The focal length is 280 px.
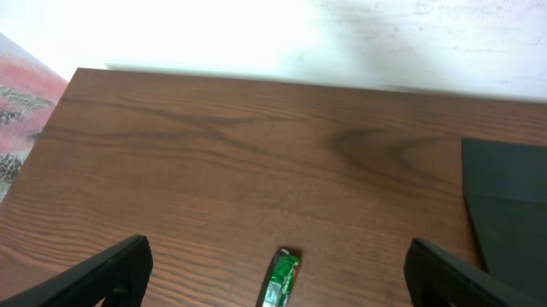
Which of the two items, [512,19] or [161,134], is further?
[161,134]

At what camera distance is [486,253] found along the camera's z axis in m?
0.29

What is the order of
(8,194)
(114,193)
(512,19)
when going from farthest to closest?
(8,194) > (114,193) > (512,19)

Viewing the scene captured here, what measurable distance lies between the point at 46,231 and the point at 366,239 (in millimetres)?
472

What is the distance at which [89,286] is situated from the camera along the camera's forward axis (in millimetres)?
66

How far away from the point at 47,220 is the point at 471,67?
26.23 inches

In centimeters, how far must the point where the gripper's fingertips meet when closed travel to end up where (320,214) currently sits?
28.4

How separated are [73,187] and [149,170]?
0.439 ft

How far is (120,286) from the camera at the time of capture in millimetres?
80

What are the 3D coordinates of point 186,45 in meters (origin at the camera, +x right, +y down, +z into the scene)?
(-0.149, -0.183, 0.465)

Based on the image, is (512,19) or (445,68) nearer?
(512,19)

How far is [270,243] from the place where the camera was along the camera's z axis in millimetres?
365

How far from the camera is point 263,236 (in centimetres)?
36.9

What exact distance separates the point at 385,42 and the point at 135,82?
0.43m

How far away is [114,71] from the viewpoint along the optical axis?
53.7cm

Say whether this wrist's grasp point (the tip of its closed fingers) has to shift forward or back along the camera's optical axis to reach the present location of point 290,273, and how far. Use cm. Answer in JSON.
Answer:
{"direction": "forward", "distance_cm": 23.1}

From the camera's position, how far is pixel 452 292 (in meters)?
0.07

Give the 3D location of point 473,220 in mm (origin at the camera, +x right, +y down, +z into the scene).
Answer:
(232, 78, 322)

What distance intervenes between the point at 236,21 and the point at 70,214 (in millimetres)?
389

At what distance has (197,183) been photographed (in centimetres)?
41.4

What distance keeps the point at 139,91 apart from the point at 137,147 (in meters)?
0.12

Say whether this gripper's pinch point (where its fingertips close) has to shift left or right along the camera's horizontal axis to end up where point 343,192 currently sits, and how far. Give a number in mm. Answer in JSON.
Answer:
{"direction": "right", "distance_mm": 92}

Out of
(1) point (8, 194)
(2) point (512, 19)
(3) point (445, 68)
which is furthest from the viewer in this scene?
(1) point (8, 194)

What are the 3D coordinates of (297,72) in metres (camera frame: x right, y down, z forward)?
(0.037, -0.135, 0.463)

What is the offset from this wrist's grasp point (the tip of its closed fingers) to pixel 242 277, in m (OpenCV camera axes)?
(-0.042, 0.125, 0.258)

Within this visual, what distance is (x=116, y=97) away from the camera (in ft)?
1.66

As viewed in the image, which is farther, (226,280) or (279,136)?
(279,136)
